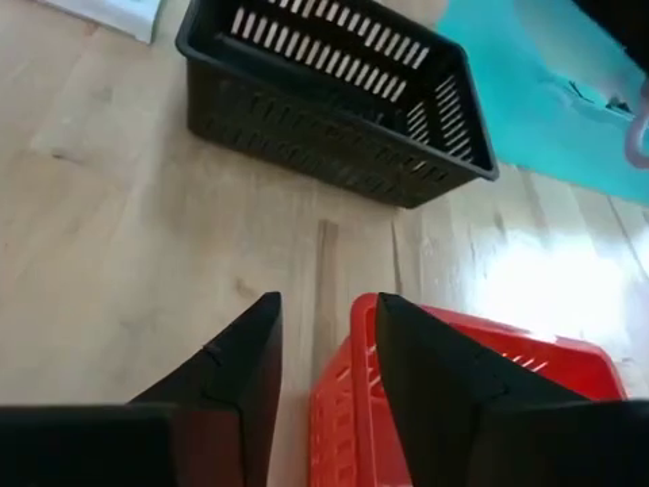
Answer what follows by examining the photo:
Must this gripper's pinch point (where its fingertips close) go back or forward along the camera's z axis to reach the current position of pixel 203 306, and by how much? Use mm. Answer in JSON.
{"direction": "forward", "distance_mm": 61}

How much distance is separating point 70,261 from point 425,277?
167mm

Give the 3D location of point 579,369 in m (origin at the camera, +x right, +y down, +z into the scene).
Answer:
(0.098, 0.049, 0.176)

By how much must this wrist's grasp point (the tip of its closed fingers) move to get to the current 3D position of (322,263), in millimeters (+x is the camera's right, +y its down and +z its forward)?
(-4, -9, 99)

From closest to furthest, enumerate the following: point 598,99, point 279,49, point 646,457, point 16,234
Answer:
point 646,457, point 16,234, point 279,49, point 598,99

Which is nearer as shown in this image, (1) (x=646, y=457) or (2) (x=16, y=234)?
(1) (x=646, y=457)

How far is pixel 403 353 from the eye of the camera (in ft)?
0.315

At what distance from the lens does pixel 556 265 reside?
29.8cm

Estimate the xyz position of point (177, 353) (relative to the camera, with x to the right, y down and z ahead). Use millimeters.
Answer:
(-54, 40, 158)

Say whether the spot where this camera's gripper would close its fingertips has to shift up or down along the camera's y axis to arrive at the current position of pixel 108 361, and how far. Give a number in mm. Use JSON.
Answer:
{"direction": "down", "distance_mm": 23}

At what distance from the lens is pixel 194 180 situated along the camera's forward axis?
0.652ft

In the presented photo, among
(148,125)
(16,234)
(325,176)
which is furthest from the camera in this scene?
(325,176)

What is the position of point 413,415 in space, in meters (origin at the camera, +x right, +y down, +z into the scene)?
(0.018, 0.036, 0.093)

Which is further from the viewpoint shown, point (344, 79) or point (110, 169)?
point (344, 79)

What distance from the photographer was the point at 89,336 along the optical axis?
0.480ft

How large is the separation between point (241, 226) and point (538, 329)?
0.180 m

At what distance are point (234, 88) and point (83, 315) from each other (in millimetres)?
103

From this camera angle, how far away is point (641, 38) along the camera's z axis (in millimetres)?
112

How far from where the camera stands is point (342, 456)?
123mm

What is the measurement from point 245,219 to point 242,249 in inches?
0.64

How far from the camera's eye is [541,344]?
16.6 centimetres

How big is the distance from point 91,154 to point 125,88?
0.046 meters

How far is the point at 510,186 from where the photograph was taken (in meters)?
0.324

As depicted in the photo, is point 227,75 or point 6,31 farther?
point 6,31

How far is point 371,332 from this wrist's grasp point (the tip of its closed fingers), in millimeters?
30

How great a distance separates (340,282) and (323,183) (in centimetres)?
5.8

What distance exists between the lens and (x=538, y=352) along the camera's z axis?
0.554 ft
